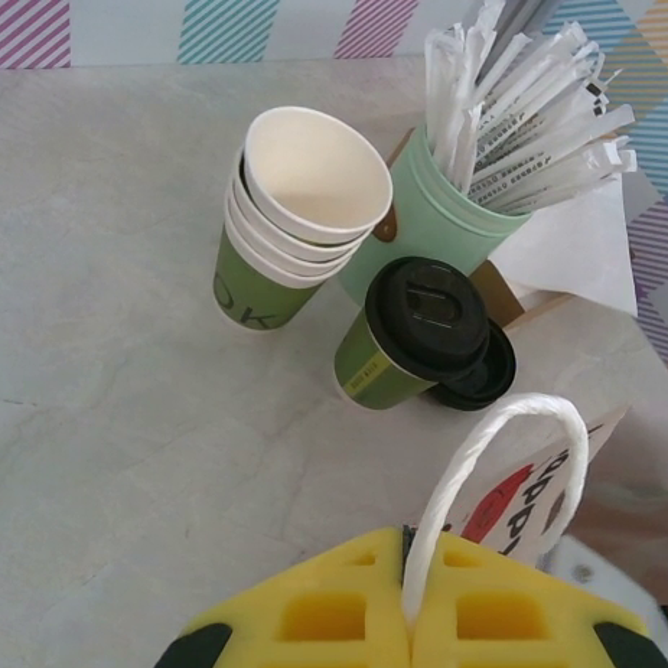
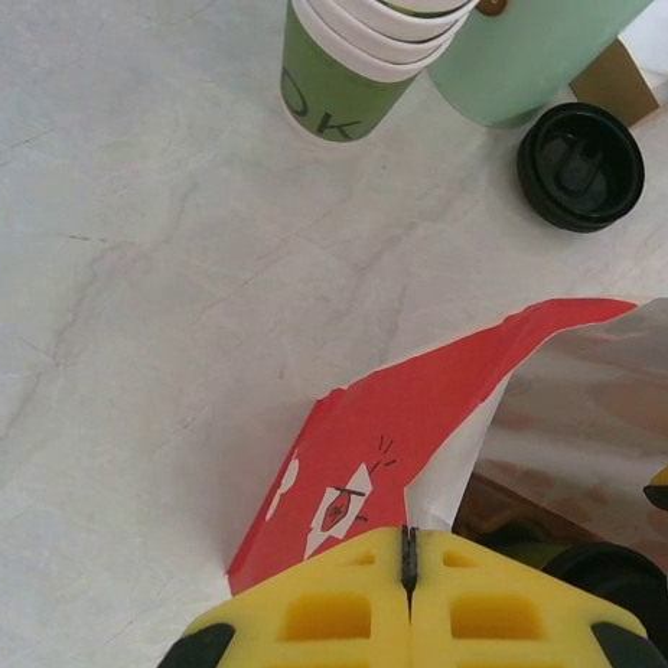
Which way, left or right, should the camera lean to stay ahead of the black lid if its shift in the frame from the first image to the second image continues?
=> right
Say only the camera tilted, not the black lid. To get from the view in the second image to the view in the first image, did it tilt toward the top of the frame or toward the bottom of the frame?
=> toward the top of the frame
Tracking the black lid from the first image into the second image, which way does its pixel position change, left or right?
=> right
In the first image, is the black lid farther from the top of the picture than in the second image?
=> yes
